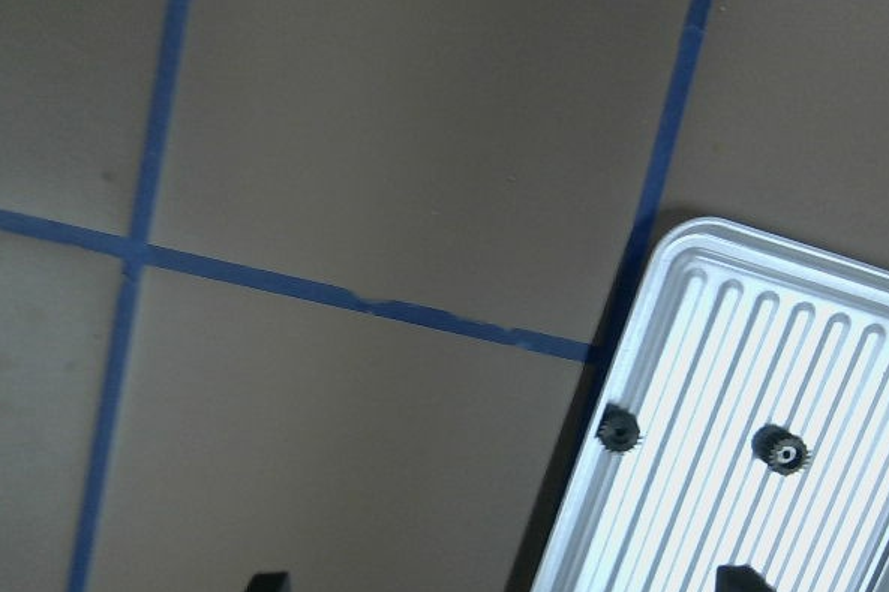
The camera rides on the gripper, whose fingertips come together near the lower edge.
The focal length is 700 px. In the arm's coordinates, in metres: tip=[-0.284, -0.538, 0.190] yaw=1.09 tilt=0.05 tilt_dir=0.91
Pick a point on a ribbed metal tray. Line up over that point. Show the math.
Ribbed metal tray: pixel (754, 330)
Going straight down, the gripper lands at: (452, 400)
Error right in the picture ≈ 0.156 m
Error up in the picture ≈ 0.033 m
Picture right, in the arm's axes = (cos(yaw), sin(yaw)) = (cos(1.09), sin(1.09)) = (0.462, 0.887)
Picture up, in the arm's axes = (-sin(yaw), cos(yaw)) = (-0.887, 0.462)
Move = error right · picture right + error up · picture up = 0.156 · (0.462, 0.887) + 0.033 · (-0.887, 0.462) = (0.043, 0.154) m
Target = tip + move = (-0.284, -0.538) + (0.043, 0.154) = (-0.241, -0.384) m
Length of the move = √(0.043² + 0.154²) = 0.160 m
Lined up before the move (within 0.02 m)? 0.160 ≥ 0.02, so no
